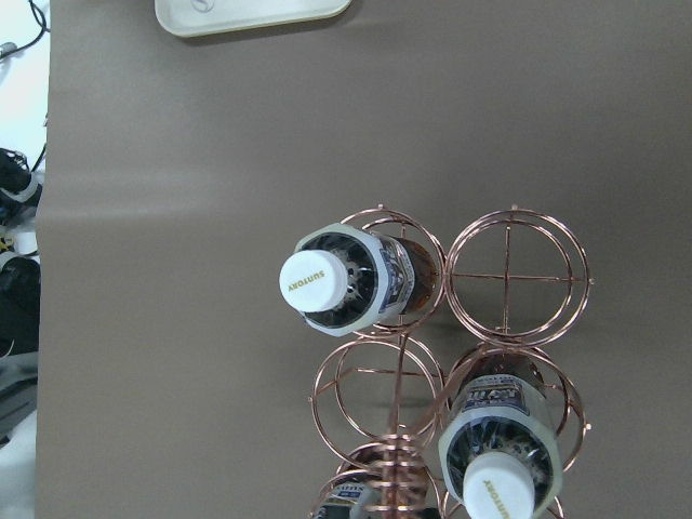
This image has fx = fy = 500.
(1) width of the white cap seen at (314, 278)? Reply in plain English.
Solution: The real-world width of the white cap seen at (314, 278) is close to 4.2 centimetres.
